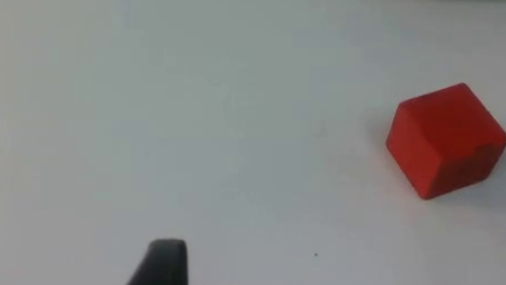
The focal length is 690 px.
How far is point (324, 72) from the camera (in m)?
0.524
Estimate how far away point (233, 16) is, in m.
0.563
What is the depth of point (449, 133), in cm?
42.5
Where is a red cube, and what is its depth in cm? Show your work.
Location: (445, 140)
Edge pixels: (418, 97), (475, 183)
Apparent size = √((475 - 418)² + (183 - 97)²) = 103 px
Physical size ≈ 6.9 cm
Distance = focal length × physical size / apparent size = 690 × 6.9 / 103 = 46.2 cm
